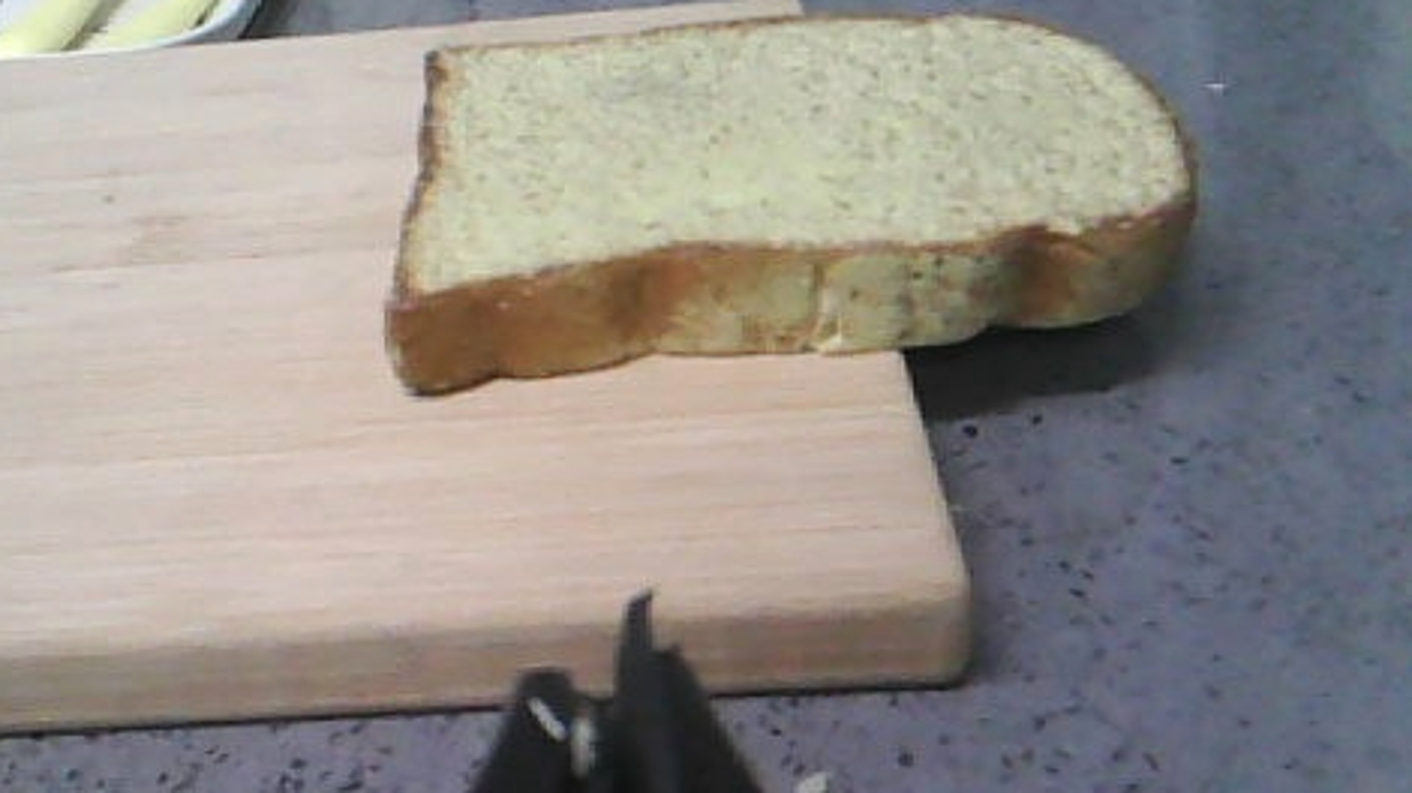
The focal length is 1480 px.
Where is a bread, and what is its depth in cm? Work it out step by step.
Position in the image: (773, 184)
Edge pixels: (403, 224), (1186, 149)
Span in pixels = √((1186 − 403)² + (224 − 149)²) = 787 px
Real span ≈ 14.1 cm
Depth = focal length × real span ÷ span in pixels = 1480 × 14.1 ÷ 787 = 26.5 cm
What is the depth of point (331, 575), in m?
0.208
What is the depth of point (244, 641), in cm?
20.0
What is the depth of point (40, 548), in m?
0.219
